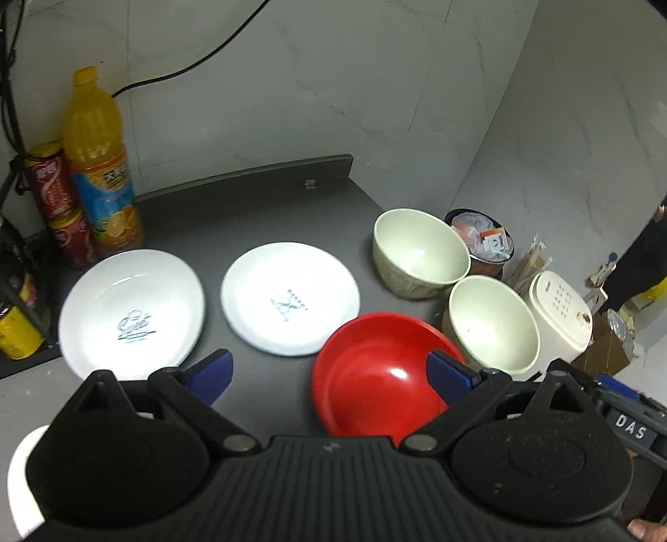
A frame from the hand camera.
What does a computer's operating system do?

It manages the computer's hardware and lets other programs run.

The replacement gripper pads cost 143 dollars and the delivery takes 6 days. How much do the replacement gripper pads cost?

143 dollars

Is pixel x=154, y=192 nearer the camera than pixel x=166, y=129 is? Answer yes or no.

No.

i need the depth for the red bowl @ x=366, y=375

12.9 inches.

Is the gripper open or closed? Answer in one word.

Open

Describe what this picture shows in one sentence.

A black gripper with blue pads is held over a grey surface with white plates, a red bowl, two pale bowls, and a bottle and cans by a marble-patterned wall.

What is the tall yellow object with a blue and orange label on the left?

It is a plastic bottle that looks like it holds an orange drink.

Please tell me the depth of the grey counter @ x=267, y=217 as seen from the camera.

19.7 inches.

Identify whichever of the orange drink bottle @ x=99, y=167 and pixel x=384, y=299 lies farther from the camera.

Pixel x=384, y=299.

